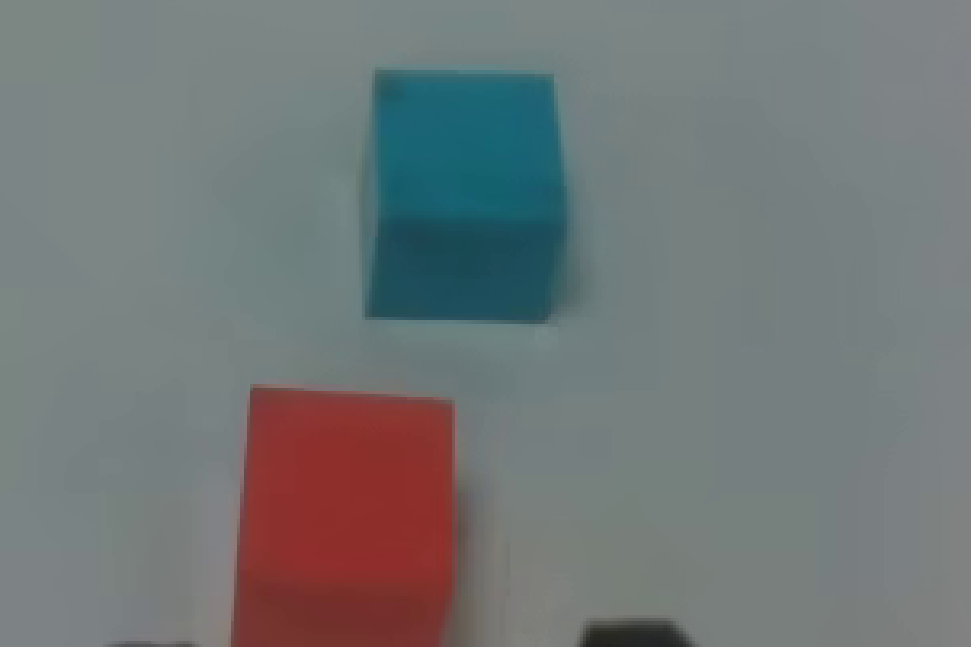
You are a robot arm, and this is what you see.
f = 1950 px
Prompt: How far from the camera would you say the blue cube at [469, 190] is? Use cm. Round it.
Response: 41 centimeters

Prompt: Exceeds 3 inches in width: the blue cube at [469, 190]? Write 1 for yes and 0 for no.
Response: 0

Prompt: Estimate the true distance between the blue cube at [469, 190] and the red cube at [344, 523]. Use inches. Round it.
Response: 3 inches

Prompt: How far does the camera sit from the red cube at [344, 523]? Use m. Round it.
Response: 0.36 meters

